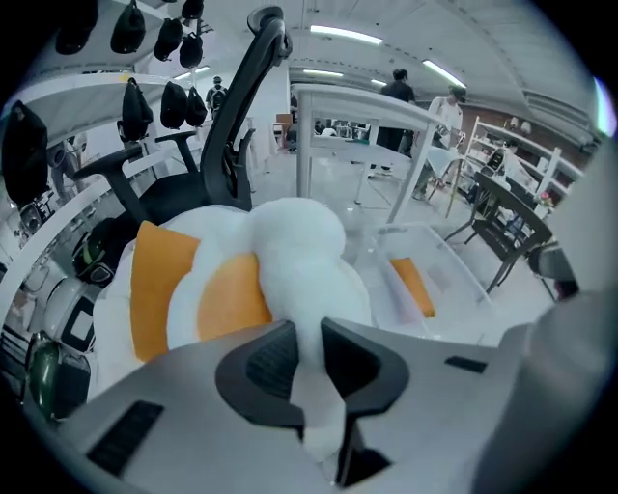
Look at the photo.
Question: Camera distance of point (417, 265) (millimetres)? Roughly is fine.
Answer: From where the picture was taken, point (417, 265) is about 721 mm away.

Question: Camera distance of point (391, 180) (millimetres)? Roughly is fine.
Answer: From where the picture was taken, point (391, 180) is about 2168 mm away.

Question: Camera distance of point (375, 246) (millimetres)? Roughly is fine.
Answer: From where the picture was taken, point (375, 246) is about 536 mm away.

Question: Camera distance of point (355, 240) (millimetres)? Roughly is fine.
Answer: From where the picture was taken, point (355, 240) is about 1008 mm away.

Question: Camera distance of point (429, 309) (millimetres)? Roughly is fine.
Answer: From where the picture was taken, point (429, 309) is about 531 mm away.

